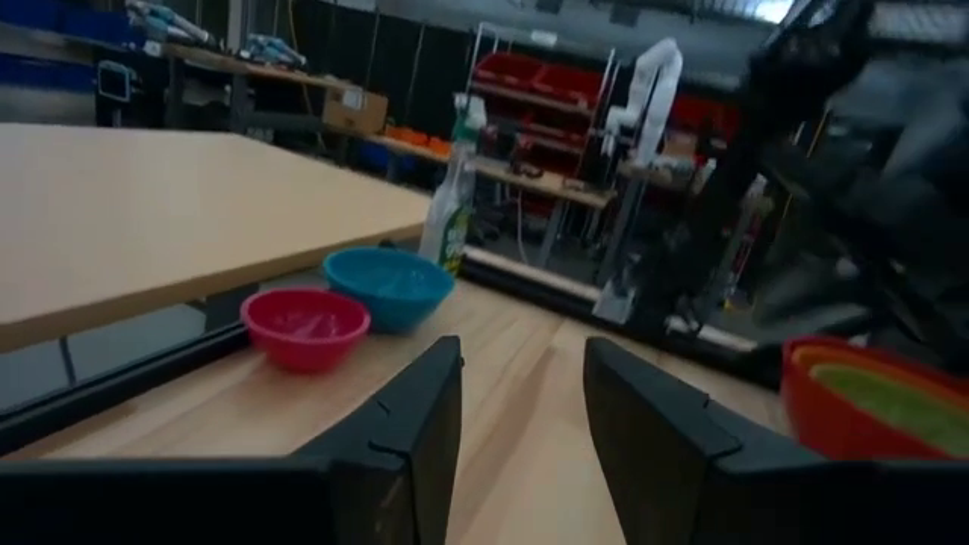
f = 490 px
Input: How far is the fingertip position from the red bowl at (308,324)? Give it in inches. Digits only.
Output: 17.4
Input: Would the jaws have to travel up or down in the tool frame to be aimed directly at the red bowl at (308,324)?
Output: down
